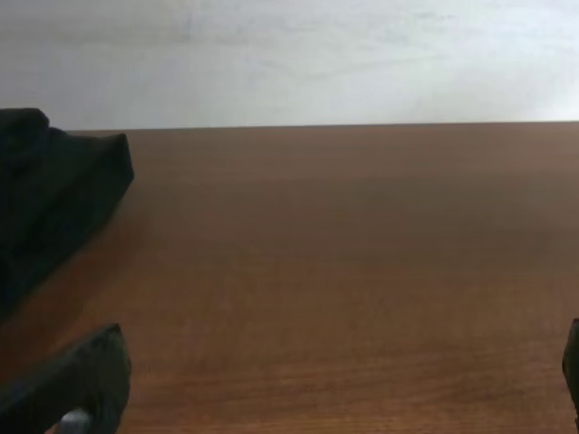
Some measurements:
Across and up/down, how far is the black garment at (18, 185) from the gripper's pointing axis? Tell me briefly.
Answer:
The gripper should go 241 millimeters left and 70 millimeters down.
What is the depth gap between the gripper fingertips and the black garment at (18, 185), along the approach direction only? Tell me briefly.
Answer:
Looks like 219 millimeters.
